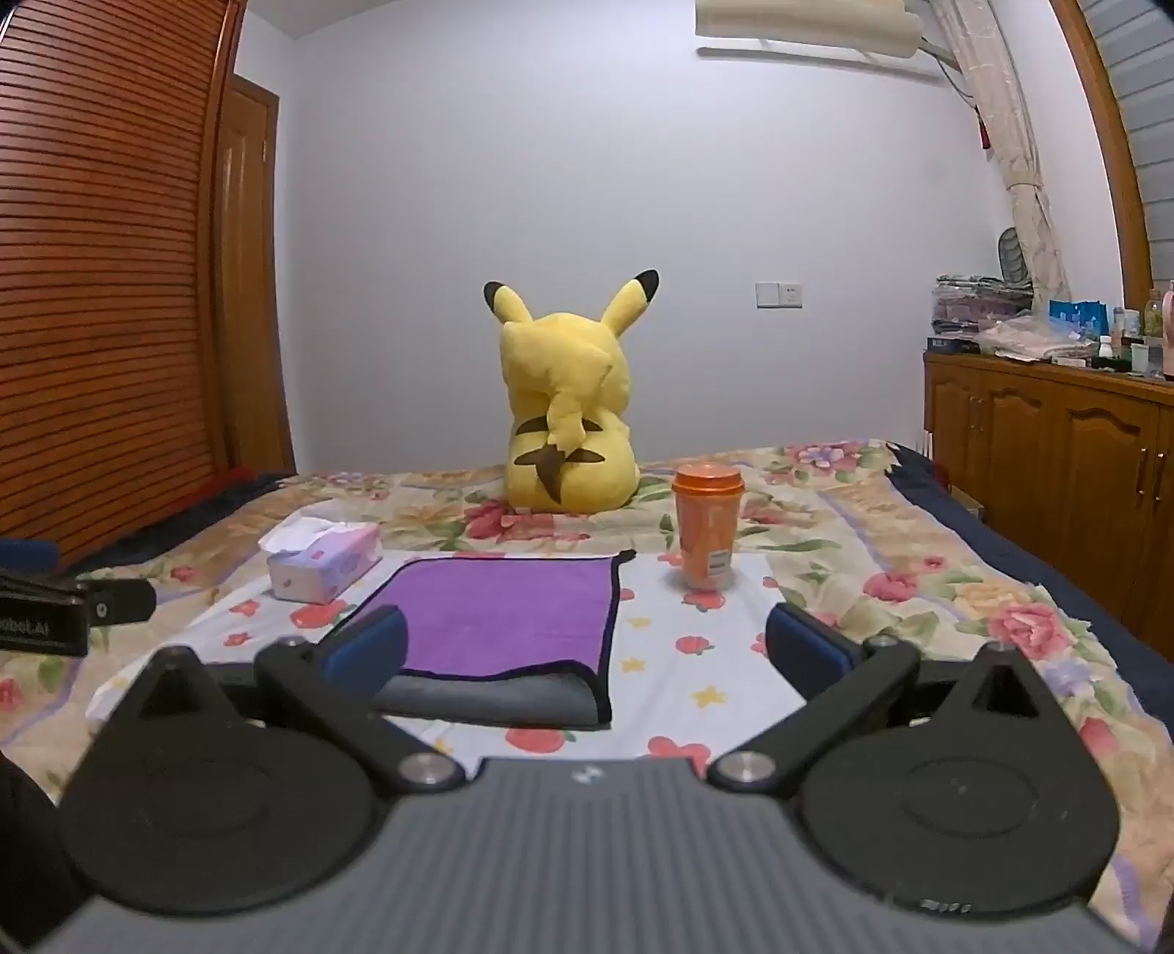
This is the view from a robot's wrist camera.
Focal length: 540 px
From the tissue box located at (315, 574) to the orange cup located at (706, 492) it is 466 mm.
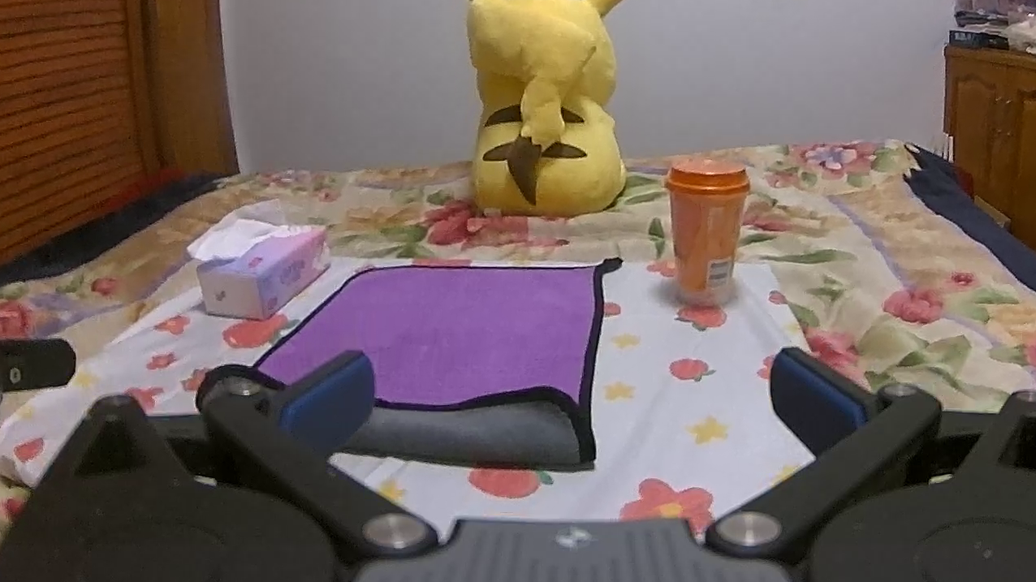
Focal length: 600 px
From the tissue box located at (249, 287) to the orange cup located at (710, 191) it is 473 mm.
